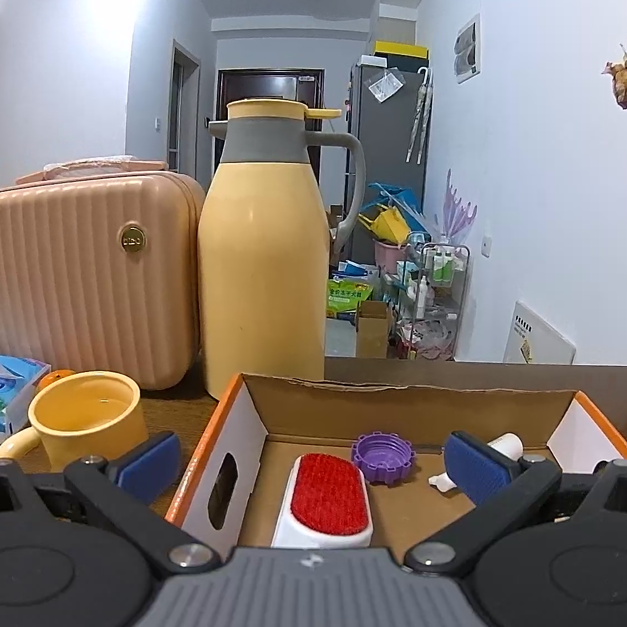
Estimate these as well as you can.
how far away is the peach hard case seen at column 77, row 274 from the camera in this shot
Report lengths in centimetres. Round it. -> About 37 cm from the camera.
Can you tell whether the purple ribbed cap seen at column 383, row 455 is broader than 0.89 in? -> Yes.
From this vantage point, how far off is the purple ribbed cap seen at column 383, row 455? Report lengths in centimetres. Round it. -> Roughly 34 cm from the viewpoint.
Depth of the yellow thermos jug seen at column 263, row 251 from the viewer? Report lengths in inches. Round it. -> Looks like 15 in.
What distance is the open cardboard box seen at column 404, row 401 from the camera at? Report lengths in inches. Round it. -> That's 14 in.
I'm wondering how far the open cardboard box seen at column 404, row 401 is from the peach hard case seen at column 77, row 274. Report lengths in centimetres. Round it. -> They're about 34 cm apart.
